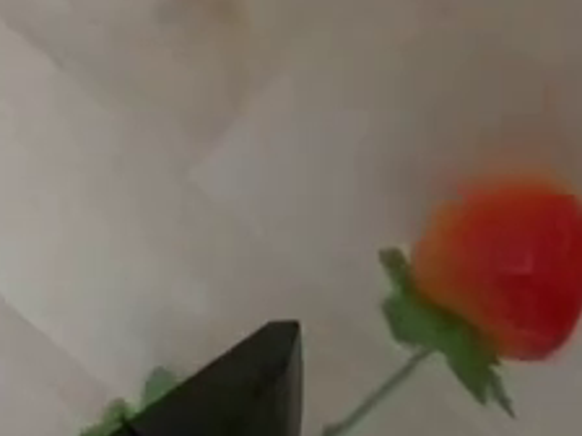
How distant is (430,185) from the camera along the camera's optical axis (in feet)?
0.40

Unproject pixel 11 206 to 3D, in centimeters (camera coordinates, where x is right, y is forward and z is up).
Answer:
(-4.6, 14.6, 0.2)

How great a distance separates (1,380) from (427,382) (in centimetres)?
8.3

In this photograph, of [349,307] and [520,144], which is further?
[349,307]

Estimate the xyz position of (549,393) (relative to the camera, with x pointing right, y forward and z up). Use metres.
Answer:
(0.042, 0.132, -0.028)

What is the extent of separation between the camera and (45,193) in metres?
0.14

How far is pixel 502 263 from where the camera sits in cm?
11.6

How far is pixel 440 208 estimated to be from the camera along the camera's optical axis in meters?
0.12

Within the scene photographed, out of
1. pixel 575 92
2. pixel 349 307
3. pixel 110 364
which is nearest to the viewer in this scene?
pixel 575 92

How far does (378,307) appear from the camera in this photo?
0.439 ft

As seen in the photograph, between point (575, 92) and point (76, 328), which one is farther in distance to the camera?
point (76, 328)

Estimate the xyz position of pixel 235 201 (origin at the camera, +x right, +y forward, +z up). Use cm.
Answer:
(-0.8, 13.2, 0.3)

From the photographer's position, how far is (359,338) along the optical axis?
138 millimetres

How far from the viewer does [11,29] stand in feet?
0.42

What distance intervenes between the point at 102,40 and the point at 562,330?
0.08m

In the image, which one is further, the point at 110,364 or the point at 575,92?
the point at 110,364

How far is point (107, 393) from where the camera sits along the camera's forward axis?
0.16 metres

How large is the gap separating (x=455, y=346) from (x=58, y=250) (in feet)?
0.23

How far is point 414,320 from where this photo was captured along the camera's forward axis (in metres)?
0.13

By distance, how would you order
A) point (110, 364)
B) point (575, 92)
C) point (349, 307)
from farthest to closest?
point (110, 364) > point (349, 307) > point (575, 92)

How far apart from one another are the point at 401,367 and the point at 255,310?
2.6 centimetres

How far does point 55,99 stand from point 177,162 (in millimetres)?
21
